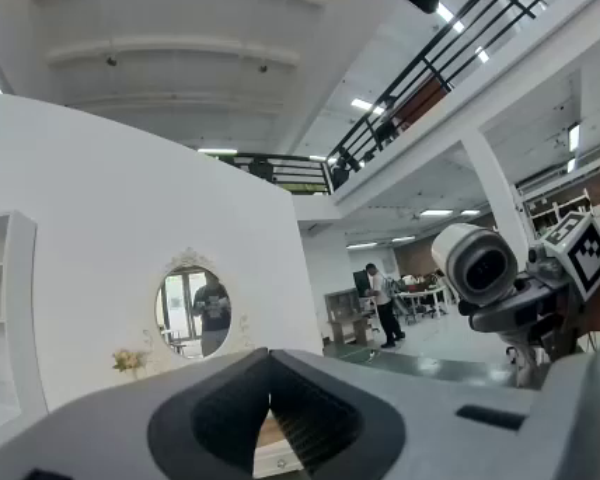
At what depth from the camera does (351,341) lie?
4.185 metres

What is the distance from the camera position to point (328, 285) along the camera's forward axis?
4.799 metres

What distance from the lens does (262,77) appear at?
437.3 centimetres

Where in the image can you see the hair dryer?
(474,264)

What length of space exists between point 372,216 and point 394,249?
10.713 feet

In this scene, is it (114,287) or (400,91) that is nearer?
(114,287)

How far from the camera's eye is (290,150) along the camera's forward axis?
222.16 inches

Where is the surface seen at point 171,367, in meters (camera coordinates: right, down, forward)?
(-0.690, 0.713, 0.923)

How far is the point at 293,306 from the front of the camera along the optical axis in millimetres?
1398

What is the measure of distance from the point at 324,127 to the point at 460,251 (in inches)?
260.99

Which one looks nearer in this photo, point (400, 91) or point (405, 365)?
point (405, 365)

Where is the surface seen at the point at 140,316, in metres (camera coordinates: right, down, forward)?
(-0.864, 0.426, 0.920)

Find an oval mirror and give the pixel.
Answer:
(189, 309)

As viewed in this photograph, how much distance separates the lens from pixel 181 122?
4.710m

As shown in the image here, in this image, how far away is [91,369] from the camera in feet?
2.267

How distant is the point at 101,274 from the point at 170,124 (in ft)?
18.015

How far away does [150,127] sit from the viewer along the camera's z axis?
14.445 feet

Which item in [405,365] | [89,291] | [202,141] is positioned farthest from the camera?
[202,141]

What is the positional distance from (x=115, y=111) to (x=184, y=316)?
5.749m
